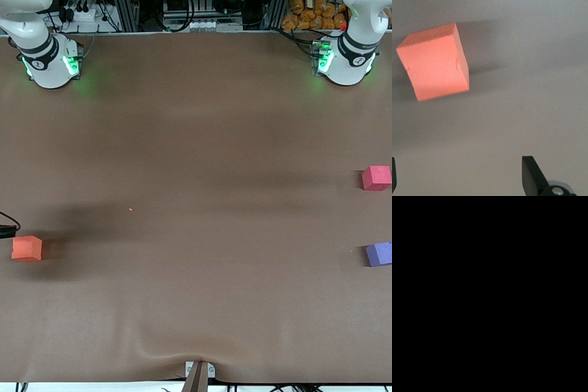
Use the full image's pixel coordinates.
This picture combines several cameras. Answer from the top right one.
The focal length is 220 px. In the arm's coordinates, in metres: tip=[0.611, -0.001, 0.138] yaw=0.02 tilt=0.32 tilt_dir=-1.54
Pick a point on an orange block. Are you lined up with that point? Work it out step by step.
Orange block: pixel (434, 62)
Where the gripper would land: (463, 80)
Offset right in the picture ≈ -0.028 m
Offset up in the picture ≈ 0.046 m
Picture right, in the arm's axes = (cos(yaw), sin(yaw)) = (cos(0.02), sin(0.02)) = (1.000, 0.020)
Picture up, in the arm's axes = (-sin(yaw), cos(yaw)) = (-0.020, 1.000)
Move = offset right · picture right + offset up · picture up = -0.028 · (1.000, 0.020) + 0.046 · (-0.020, 1.000) = (-0.029, 0.045) m
New position = tip + move = (0.611, -0.001) + (-0.029, 0.045) = (0.582, 0.044) m
Distance to move = √((-0.029)² + 0.045²) = 0.054 m
Lined up (within 0.02 m)? 0.054 ≥ 0.02, so no
